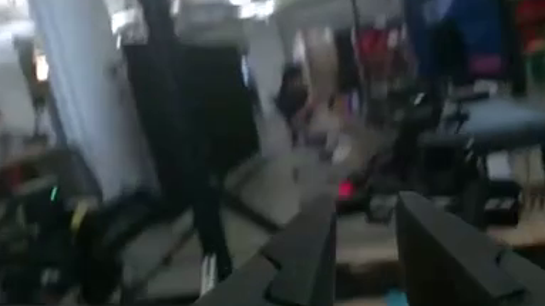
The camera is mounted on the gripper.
Along the camera's viewing axis, the spot at pixel (429, 273) is 9 cm out.
The spot at pixel (454, 51) is more remote from the camera than the spot at pixel (474, 192) by 55 cm.
The spot at pixel (214, 37) sits 463 cm from the camera.
The spot at pixel (387, 255) appears at a camera distance of 85 cm.
For the spot at pixel (208, 252) versus the spot at pixel (70, 161), closer to the camera is the spot at pixel (208, 252).
The segment joining the spot at pixel (429, 273) and the spot at pixel (214, 37) has a length of 473 cm.
